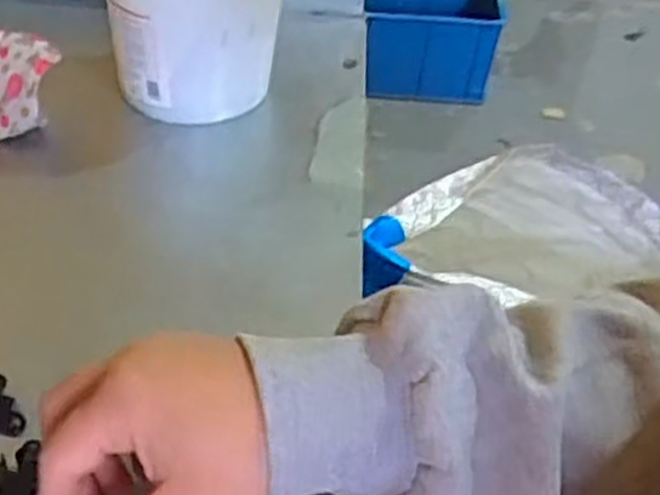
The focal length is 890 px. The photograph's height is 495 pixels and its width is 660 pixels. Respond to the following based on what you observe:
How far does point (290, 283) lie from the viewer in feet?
1.609

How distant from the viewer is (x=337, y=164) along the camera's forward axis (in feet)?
1.798

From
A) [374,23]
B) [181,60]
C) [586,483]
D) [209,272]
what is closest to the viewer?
[586,483]

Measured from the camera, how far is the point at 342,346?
0.339 metres

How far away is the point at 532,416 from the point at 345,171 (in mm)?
240

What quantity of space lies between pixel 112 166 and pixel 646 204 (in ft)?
2.080

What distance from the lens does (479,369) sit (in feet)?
1.128

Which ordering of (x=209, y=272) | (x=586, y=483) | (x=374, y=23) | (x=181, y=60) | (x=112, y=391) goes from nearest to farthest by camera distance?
(x=112, y=391) → (x=586, y=483) → (x=209, y=272) → (x=181, y=60) → (x=374, y=23)

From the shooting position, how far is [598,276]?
3.471ft

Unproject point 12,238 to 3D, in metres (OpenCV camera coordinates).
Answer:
(-0.178, -0.006, 0.480)

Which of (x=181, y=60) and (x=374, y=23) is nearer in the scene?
(x=181, y=60)

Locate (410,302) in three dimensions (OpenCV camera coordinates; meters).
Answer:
(0.029, 0.021, 0.336)

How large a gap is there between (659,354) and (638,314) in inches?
0.72

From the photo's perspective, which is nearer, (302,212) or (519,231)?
(302,212)

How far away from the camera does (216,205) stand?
0.516 metres

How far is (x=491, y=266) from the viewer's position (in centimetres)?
110.6

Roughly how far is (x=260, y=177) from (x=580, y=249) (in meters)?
0.609

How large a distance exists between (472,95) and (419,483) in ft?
6.329

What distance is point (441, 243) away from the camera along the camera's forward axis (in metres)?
1.064

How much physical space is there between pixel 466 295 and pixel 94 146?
0.296 meters

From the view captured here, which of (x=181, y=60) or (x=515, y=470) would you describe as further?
(x=181, y=60)

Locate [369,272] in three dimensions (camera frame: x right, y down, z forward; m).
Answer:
(0.031, 0.021, 0.761)

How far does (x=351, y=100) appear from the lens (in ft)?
1.981
